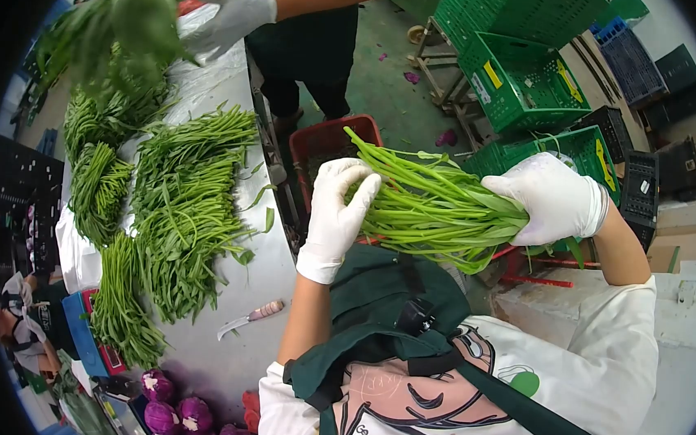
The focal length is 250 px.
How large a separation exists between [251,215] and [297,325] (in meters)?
0.335

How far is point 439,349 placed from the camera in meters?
0.197

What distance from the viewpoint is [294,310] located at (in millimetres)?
296

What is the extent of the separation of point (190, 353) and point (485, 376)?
28.22 inches

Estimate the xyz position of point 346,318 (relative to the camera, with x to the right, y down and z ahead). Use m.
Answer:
(-0.005, 0.191, 0.448)

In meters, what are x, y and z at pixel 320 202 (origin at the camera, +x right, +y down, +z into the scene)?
(-0.030, -0.017, 0.280)

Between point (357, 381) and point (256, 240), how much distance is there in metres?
0.415

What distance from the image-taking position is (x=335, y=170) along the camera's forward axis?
296 millimetres

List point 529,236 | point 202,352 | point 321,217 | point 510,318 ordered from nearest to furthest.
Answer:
point 529,236 → point 321,217 → point 202,352 → point 510,318

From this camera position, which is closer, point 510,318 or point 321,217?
point 321,217

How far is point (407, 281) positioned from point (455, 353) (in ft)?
0.779

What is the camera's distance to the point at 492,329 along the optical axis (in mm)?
260

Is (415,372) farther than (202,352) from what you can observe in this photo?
No

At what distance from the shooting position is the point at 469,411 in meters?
0.151

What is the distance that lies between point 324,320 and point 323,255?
0.091 metres

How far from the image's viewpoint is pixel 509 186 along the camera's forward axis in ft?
0.629

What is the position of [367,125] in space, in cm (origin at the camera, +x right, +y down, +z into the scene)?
(9.1, -44.3, 114.6)

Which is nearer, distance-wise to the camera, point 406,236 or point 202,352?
point 406,236

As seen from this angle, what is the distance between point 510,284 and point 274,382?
4.804ft

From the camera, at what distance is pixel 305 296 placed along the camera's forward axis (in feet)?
0.937

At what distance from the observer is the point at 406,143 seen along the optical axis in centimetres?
141.7

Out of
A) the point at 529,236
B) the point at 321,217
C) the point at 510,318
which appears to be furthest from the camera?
the point at 510,318

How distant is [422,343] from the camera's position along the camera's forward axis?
0.200 metres
